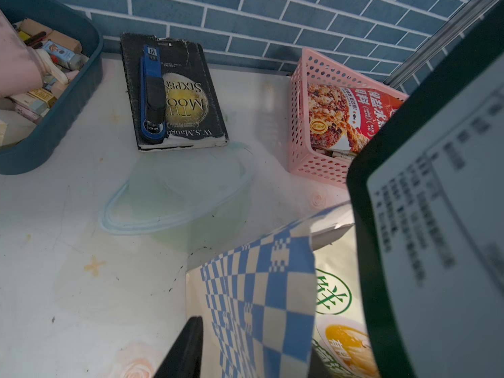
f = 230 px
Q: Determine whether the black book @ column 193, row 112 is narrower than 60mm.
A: no
